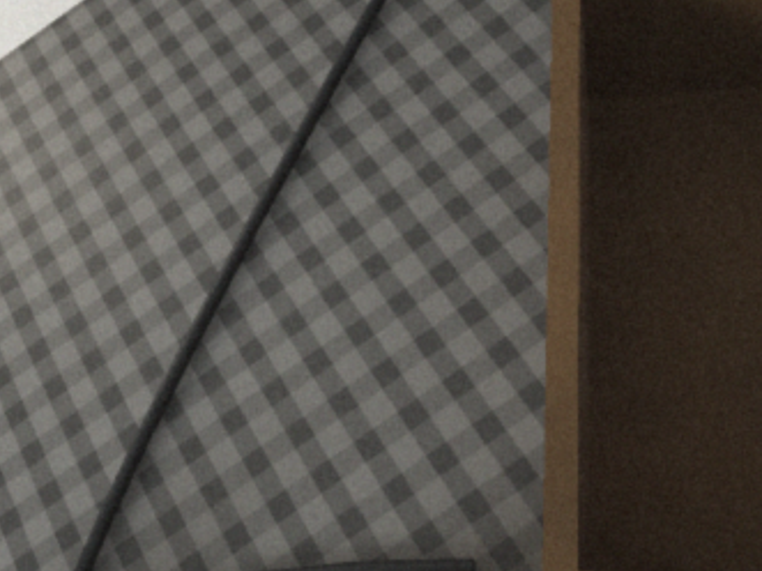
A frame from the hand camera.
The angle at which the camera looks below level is 63°.
